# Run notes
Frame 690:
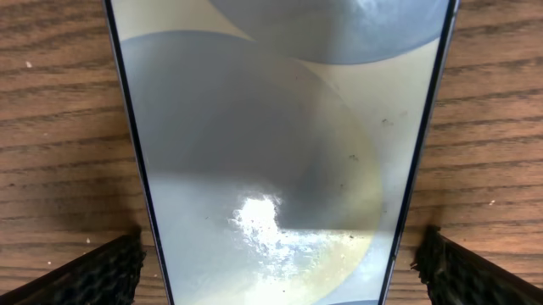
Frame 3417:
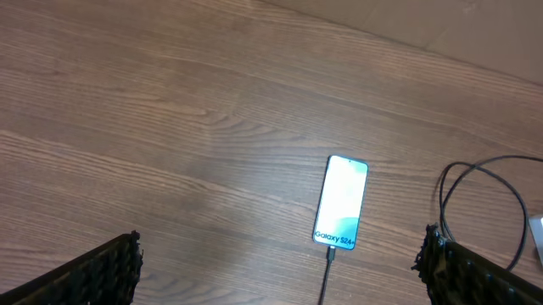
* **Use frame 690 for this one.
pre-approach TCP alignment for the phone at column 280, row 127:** Right 3 millimeters; up 45 millimeters
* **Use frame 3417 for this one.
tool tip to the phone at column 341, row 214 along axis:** 317 millimeters
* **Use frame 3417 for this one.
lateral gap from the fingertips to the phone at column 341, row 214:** Right 121 millimeters
